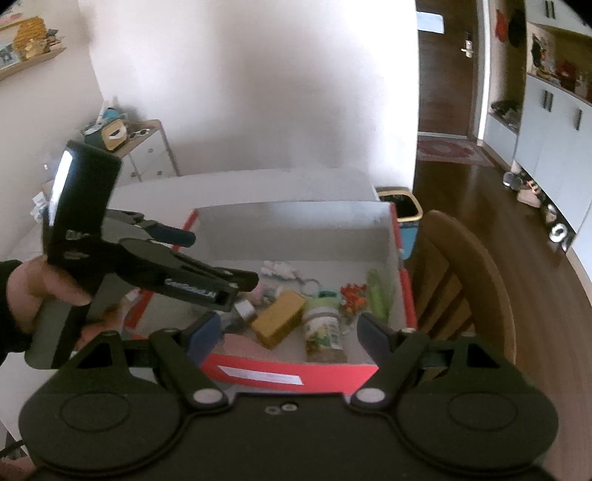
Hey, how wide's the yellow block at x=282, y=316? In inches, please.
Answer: around 1.5 inches
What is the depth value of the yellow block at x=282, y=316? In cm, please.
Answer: around 31.3 centimetres
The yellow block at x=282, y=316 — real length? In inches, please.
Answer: around 2.8 inches
